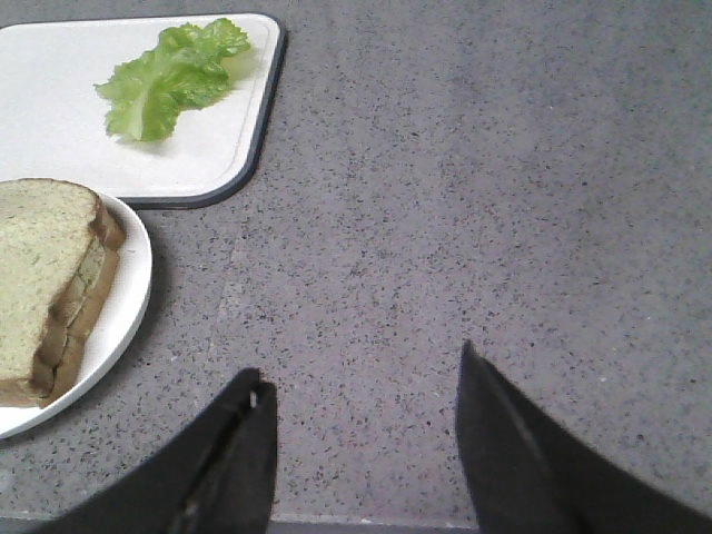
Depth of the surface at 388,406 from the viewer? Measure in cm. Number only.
29.4
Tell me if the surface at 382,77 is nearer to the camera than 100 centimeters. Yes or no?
yes
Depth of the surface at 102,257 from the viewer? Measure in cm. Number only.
34.1
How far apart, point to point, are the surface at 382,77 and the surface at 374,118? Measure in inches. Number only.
2.1
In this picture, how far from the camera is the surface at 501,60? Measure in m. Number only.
0.464
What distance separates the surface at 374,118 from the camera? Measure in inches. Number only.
17.1
